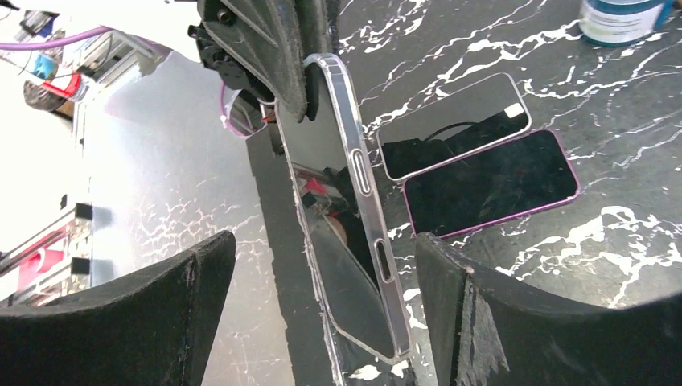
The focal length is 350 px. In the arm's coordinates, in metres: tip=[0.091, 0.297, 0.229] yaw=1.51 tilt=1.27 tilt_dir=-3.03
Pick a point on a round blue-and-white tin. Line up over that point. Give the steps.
Round blue-and-white tin: at (618, 22)
Going straight down, the gripper lands at: (345, 247)
Offset right in the picture ≈ 0.179 m
Offset up in the picture ≈ 0.199 m
Picture right, in the arm's axes = (cos(yaw), sin(yaw)) = (cos(1.51), sin(1.51)) = (0.061, 0.998)
Picture up, in the arm's axes = (-sin(yaw), cos(yaw)) = (-0.998, 0.061)
Move = offset right · picture right + offset up · picture up = 0.179 · (0.061, 0.998) + 0.199 · (-0.998, 0.061) = (-0.188, 0.191) m
Goal = tip + move = (0.091, 0.297) + (-0.188, 0.191) = (-0.097, 0.488) m
Distance to move = √((-0.188)² + 0.191²) = 0.268 m
Lined up already (within 0.02 m)? 0.268 ≥ 0.02, so no
